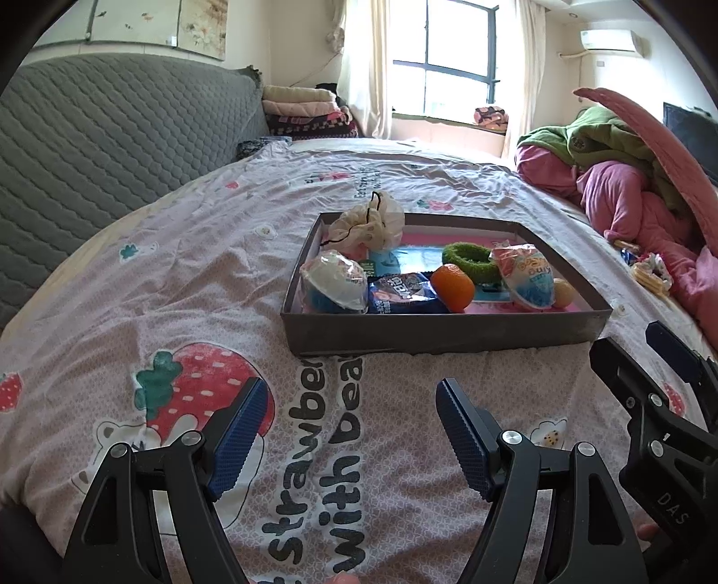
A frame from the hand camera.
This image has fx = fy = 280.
| est. distance the tray at column 444, row 334 to the pale fruit at column 565, row 292 | 15.0cm |
| est. distance the blue-and-white egg at column 527, row 275 to the bedsheet at column 133, row 286 | 42.6cm |
| est. distance the white capsule at column 332, row 281 to the cloth pouch at column 365, row 224 | 14.3cm |
